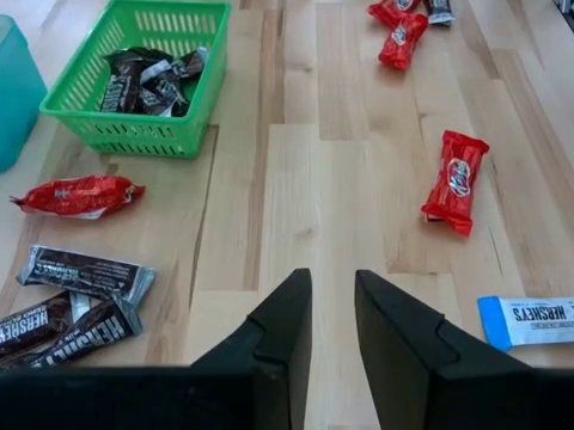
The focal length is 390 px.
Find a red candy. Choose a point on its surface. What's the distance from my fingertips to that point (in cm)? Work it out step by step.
Where the fingertips would meet: pixel (334, 286), depth ≈ 11.0 cm
Red candy: pixel (78, 194), depth ≈ 28.0 cm
Ahead = object depth − fingertip depth = 28.0 − 11.0 = 17.0 cm
Right of the fingertips ≈ -17.0 cm
Down from the fingertips ≈ -3.7 cm
Total distance = √(ahead² + right² + down²) = √(17.0² + (-17.0)² + (-3.7)²) = 24.3 cm
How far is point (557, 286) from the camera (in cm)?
25.6
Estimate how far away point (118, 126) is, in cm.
28.1
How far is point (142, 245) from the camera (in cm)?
27.7
